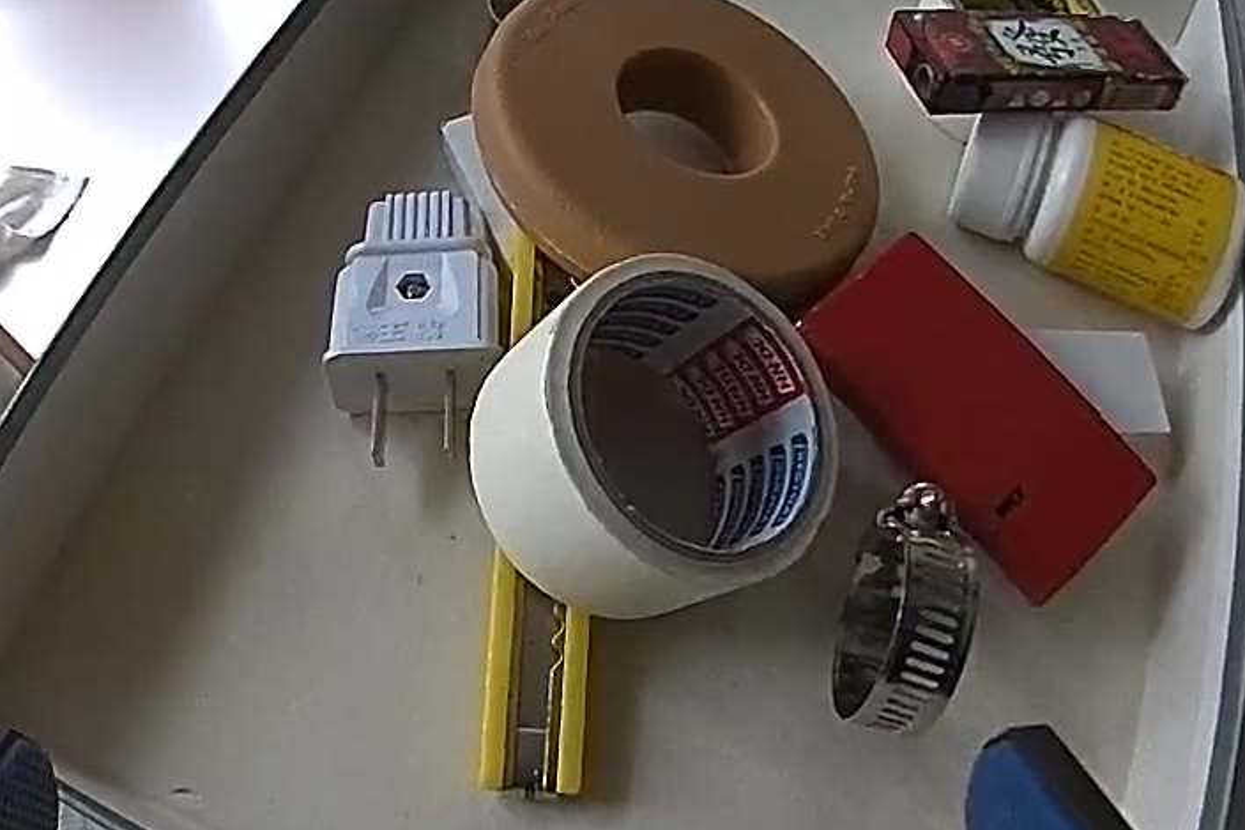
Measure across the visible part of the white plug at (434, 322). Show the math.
Actual size ≈ 3.0 cm
Edge pixels: (329, 322), (503, 322)
Size in pixels = 503 - 329 = 174 px
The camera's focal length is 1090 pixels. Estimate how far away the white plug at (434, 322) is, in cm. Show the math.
Distance = focal length × actual size / size in pixels = 1090 × 3.0 / 174 = 18.8 cm
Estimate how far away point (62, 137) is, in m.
0.978
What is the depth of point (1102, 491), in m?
0.170
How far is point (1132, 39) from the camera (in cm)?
19.6
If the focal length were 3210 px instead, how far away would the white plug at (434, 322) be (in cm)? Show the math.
Distance = focal length × actual size / size in pixels = 3210 × 3.0 / 174 = 55.3 cm
